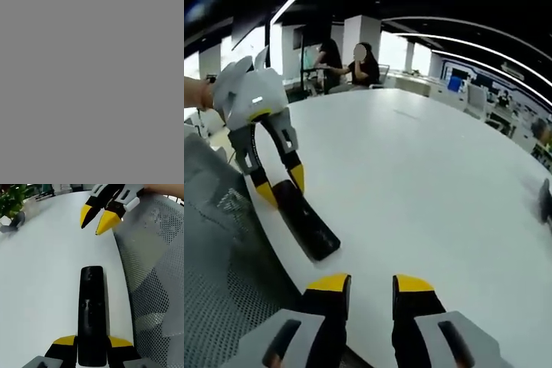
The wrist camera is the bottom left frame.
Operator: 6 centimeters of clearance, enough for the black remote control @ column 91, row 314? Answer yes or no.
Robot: Yes.
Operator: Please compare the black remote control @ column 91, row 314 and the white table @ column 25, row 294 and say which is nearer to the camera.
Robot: The black remote control.
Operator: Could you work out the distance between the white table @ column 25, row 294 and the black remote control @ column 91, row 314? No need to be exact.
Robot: 0.14 meters.
